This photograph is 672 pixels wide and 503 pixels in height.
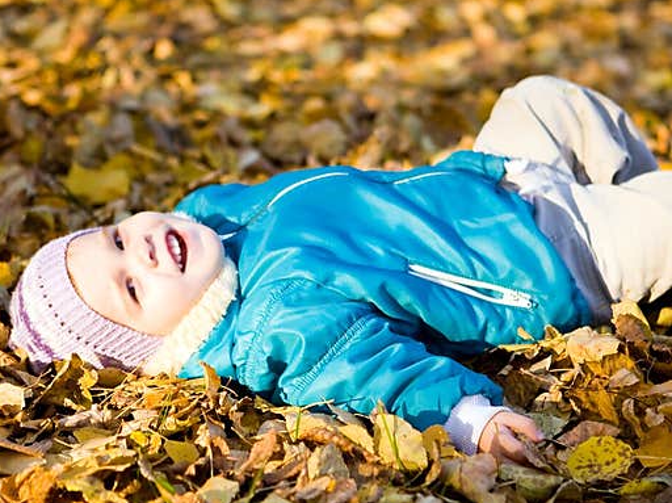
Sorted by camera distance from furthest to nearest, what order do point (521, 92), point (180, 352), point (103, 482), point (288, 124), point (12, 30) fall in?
point (12, 30) → point (288, 124) → point (521, 92) → point (180, 352) → point (103, 482)

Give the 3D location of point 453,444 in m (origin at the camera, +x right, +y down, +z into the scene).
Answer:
(0.26, 0.42, 2.58)

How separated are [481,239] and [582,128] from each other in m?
0.66

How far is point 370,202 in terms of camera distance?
10.1ft

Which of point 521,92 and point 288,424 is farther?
point 521,92

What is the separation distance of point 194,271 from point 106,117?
5.65ft

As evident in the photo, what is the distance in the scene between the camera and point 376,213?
10.1 ft

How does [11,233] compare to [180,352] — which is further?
[11,233]

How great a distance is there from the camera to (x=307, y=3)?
5901mm

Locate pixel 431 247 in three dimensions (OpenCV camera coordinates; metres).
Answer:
(0.24, -0.01, 3.03)

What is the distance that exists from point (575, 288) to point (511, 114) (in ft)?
2.25

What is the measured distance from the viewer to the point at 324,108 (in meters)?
4.59

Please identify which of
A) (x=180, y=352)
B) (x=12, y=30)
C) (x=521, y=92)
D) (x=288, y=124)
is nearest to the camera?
(x=180, y=352)

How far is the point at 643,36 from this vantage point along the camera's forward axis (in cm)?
559

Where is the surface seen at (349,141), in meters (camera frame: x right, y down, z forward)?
(0.05, -0.40, 4.36)

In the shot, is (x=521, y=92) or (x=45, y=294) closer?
(x=45, y=294)

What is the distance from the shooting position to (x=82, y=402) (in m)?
2.85

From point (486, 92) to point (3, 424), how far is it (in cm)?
277

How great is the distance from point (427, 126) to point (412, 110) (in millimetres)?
172

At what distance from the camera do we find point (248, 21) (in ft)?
18.5

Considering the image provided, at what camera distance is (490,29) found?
555cm

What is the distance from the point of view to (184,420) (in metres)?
2.66

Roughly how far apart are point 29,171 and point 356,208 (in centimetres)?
143
